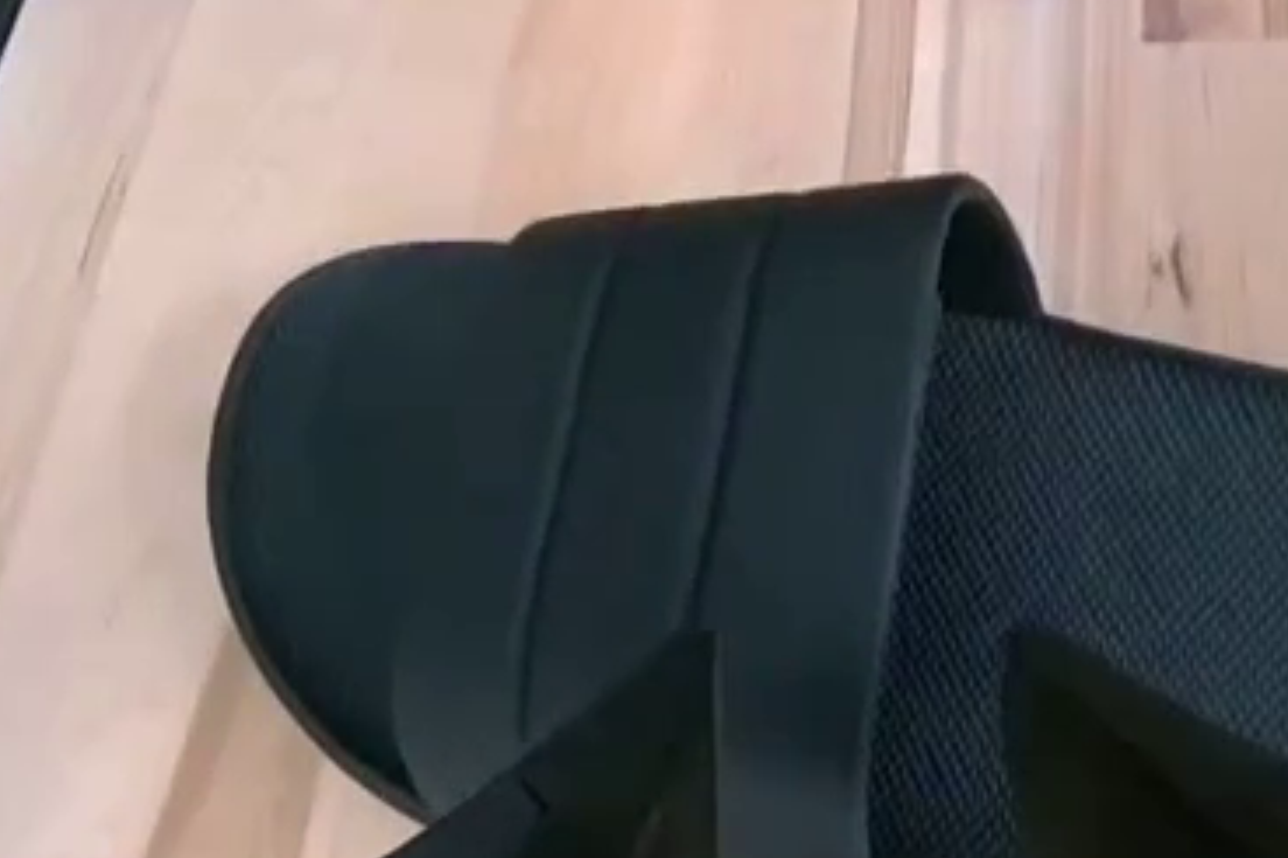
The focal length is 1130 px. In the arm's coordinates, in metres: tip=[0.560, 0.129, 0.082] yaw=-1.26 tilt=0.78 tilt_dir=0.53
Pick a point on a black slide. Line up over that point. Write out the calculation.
Black slide: at (726, 418)
Spot straight below the gripper: (899, 716)
Gap right in the image ≈ -0.020 m
Gap up in the image ≈ 0.037 m
Image right, in the arm's axes = (cos(yaw), sin(yaw)) = (cos(-1.26), sin(-1.26)) = (0.306, -0.952)
Image up, in the arm's axes = (-sin(yaw), cos(yaw)) = (0.952, 0.306)
Move = gap right × image right + gap up × image up = -0.020 × (0.306, -0.952) + 0.037 × (0.952, 0.306) = (0.029, 0.030) m
Target = tip + move = (0.560, 0.129) + (0.029, 0.030) = (0.589, 0.159) m
Length of the move = √(0.029² + 0.030²) = 0.042 m
Already lined up (within 0.02 m)? 0.042 ≥ 0.02, so no
